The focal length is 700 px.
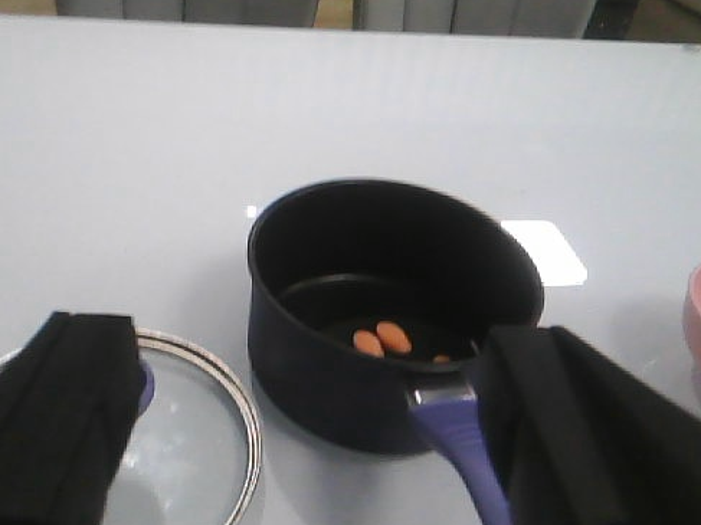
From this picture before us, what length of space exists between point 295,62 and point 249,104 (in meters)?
0.126

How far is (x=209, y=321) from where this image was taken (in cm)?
46.6

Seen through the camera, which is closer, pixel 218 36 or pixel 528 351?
pixel 528 351

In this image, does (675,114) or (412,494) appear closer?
(412,494)

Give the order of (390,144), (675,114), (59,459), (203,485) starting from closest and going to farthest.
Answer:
1. (59,459)
2. (203,485)
3. (390,144)
4. (675,114)

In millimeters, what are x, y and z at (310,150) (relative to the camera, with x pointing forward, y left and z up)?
(662, 38, 106)

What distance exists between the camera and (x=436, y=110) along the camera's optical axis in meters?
0.765

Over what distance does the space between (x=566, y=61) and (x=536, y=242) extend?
0.444 metres

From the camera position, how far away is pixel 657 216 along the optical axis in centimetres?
65.5

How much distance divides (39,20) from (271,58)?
28.0 centimetres

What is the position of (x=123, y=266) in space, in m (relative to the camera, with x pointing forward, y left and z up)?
(0.495, 0.161, -0.003)

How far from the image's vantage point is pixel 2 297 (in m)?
0.457

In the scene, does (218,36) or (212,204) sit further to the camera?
(218,36)

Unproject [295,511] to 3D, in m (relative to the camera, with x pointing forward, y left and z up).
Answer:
(0.375, 0.028, -0.127)

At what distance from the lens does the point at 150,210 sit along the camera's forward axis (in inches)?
21.72

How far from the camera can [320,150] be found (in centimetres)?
66.4

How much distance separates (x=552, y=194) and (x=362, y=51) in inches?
13.20

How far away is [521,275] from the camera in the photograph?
41.6cm

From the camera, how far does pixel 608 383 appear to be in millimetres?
91

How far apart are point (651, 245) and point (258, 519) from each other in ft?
1.359

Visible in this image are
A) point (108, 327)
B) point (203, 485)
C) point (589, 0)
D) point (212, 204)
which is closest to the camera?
point (108, 327)

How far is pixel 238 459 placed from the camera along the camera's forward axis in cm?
39.3

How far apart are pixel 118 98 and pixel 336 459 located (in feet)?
1.482
